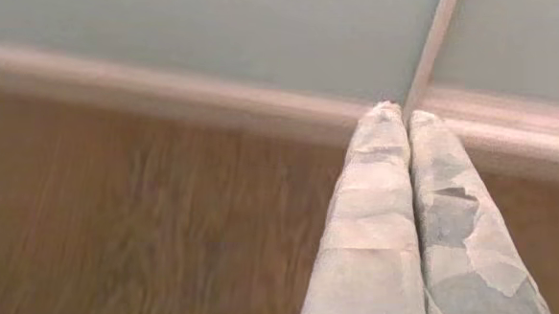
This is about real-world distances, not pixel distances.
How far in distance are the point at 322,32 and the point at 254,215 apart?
0.842 ft

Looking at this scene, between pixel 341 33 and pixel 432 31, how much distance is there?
8.7cm

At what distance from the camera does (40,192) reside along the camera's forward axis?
30.36 inches

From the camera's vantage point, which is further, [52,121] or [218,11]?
[52,121]

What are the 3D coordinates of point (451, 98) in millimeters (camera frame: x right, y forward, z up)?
(187, 656, 64)

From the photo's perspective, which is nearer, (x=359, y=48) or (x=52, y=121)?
(x=359, y=48)

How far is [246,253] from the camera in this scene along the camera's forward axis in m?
0.734

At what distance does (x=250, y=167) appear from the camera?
0.778m

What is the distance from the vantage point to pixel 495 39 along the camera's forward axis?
21.83 inches

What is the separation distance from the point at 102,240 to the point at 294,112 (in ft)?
0.884

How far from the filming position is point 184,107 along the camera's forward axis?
782mm

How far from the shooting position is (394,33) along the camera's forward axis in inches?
22.74

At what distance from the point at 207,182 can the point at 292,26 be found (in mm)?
251

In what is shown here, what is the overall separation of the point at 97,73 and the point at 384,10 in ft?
1.237

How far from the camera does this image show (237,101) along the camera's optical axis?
748mm

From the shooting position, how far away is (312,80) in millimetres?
685

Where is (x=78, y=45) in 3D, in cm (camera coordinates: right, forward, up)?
(-22.6, 73.2, 12.7)

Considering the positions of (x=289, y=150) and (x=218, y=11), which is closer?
(x=218, y=11)

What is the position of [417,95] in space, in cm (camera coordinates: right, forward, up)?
(15.1, 66.1, 6.7)

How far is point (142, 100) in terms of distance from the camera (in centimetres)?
78.4

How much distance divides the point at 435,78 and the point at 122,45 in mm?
345
